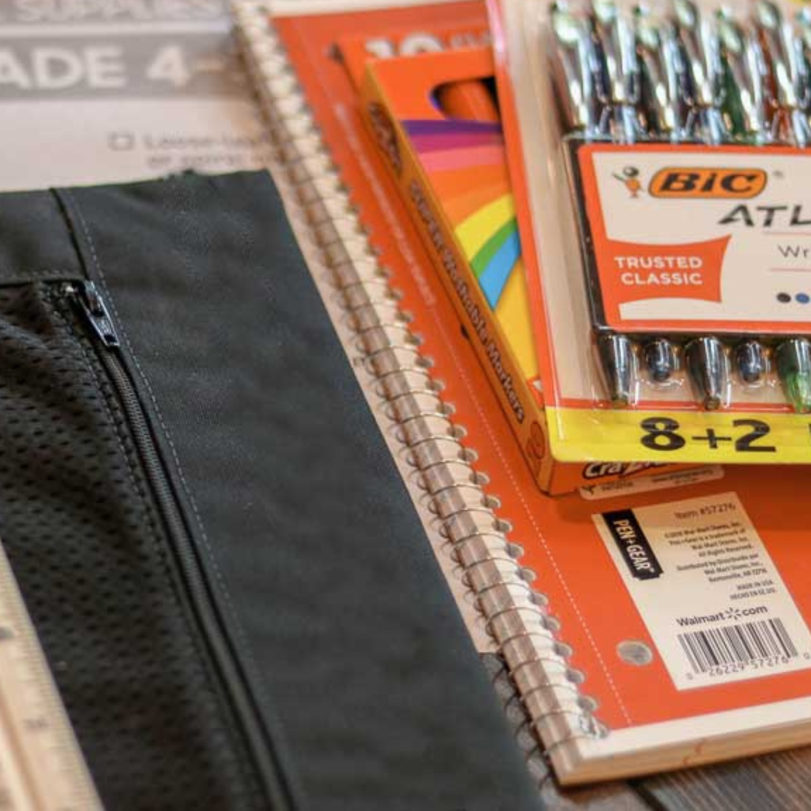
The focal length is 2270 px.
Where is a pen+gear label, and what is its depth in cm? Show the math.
Position in the image: (709, 591)
Edges: (628, 509), (784, 671)
Size in pixels = √((784 - 628)² + (671 - 509)²) = 225 px
Physical size ≈ 6.0 cm
Distance = focal length × physical size / size in pixels = 2270 × 6.0 / 225 = 60.5 cm
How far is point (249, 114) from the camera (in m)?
0.74
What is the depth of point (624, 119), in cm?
66.9
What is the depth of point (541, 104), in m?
0.68
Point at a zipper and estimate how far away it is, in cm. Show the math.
Position in the image: (180, 537)
Edges: (80, 281), (284, 806)
Size in pixels = √((284 - 80)² + (806 - 281)²) = 563 px
Physical size ≈ 13.9 cm
Distance = focal length × physical size / size in pixels = 2270 × 13.9 / 563 = 56.0 cm
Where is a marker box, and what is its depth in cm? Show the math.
Position in the image: (475, 231)
Edges: (410, 58), (570, 491)
Size in pixels = √((570 - 410)² + (491 - 58)²) = 462 px
Physical size ≈ 13.5 cm
Distance = focal length × physical size / size in pixels = 2270 × 13.5 / 462 = 66.3 cm
